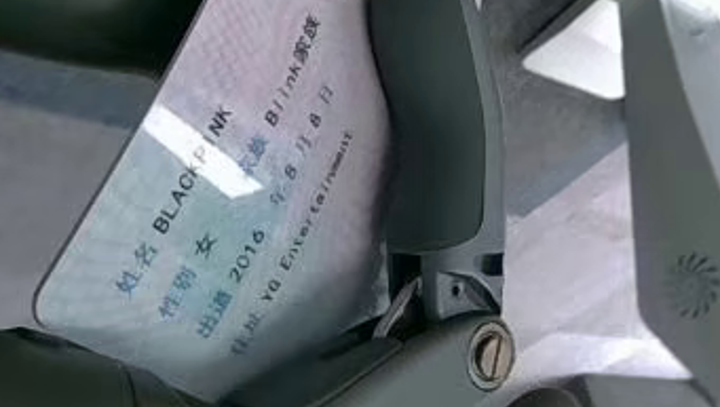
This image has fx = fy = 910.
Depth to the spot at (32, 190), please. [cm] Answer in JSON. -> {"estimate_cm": 158.9}
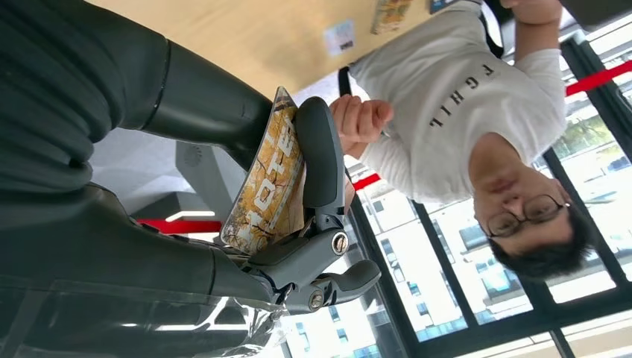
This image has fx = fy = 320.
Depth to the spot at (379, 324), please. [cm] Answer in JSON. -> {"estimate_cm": 353.6}
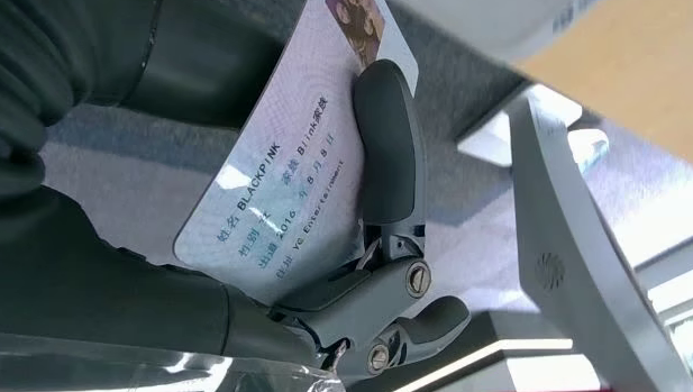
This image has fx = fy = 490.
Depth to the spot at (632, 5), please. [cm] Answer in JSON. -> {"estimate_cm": 22.1}
